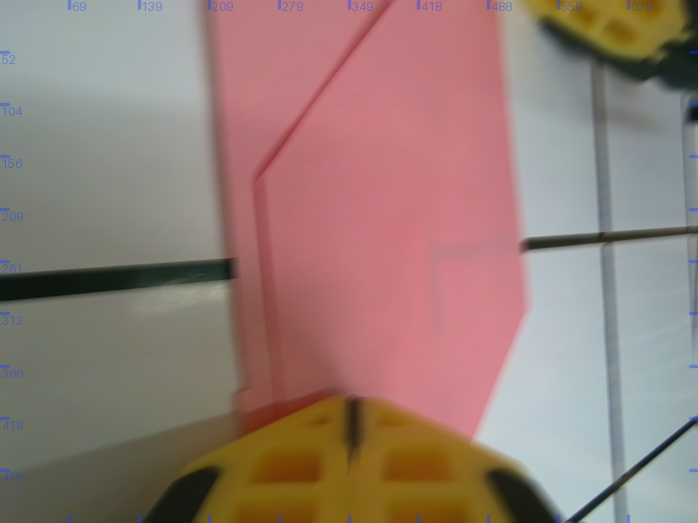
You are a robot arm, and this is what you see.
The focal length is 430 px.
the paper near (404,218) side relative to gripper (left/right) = right
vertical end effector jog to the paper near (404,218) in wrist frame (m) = up 0.03
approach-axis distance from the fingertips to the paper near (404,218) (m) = 0.03
